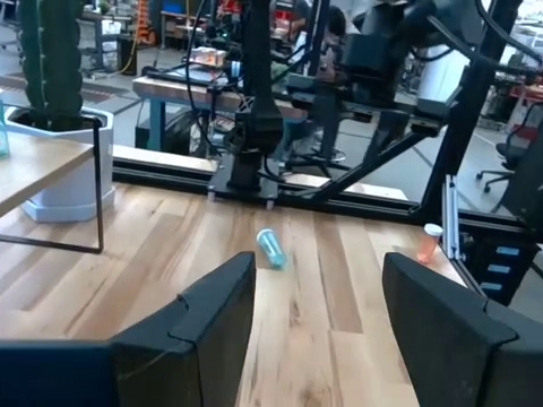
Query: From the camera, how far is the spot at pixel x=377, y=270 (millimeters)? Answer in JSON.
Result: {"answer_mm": 536}
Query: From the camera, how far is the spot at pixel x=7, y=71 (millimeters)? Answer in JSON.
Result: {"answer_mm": 4158}
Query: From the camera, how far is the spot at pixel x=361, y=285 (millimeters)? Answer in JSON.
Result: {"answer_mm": 496}
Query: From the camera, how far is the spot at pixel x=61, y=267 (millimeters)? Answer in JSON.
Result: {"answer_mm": 452}
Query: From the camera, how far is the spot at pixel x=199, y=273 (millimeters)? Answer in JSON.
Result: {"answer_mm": 477}
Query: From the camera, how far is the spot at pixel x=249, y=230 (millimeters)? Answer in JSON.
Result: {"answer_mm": 593}
